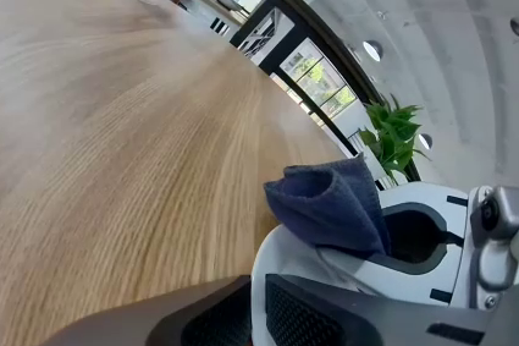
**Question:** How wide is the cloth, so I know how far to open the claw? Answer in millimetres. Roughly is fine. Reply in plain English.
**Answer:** Edge to edge, the cloth spans 67 millimetres.

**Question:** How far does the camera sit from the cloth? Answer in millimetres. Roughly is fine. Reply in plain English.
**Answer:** The cloth sits 90 millimetres from the camera.

